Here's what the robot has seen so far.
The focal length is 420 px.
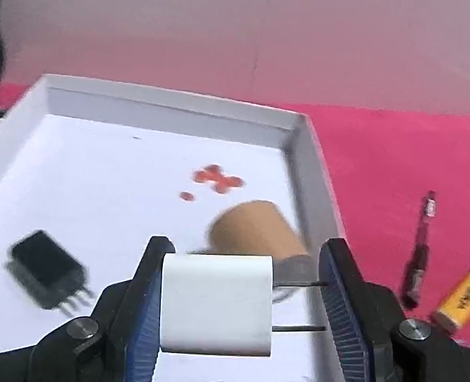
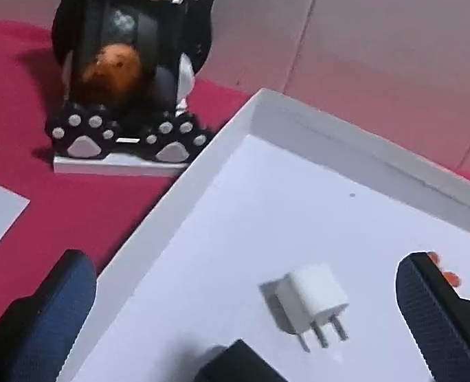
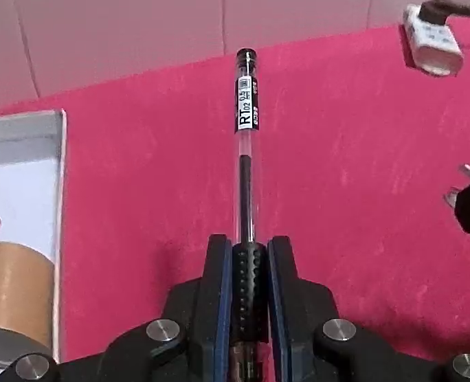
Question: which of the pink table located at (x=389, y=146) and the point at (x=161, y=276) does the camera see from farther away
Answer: pink table located at (x=389, y=146)

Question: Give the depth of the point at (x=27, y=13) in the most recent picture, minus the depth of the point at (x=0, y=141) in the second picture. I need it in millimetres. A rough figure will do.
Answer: 49

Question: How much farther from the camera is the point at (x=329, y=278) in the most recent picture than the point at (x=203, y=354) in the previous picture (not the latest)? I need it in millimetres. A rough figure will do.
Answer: 37

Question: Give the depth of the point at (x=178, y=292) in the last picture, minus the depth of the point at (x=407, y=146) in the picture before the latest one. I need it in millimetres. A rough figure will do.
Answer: -287

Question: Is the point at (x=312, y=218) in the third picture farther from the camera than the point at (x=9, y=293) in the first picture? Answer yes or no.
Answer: Yes

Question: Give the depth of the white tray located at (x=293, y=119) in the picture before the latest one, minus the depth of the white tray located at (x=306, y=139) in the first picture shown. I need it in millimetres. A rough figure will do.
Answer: -48

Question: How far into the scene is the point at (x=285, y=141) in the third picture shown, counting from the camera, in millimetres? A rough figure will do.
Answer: 325

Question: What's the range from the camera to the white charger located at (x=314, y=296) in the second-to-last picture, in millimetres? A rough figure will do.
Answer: 211

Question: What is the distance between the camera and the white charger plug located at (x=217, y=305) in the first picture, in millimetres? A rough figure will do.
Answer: 101

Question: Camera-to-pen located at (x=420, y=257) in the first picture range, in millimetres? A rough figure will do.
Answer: 304

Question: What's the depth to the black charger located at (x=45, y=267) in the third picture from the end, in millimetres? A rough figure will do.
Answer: 225

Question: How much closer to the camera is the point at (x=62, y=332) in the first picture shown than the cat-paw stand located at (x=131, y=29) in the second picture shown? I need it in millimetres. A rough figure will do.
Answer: 180

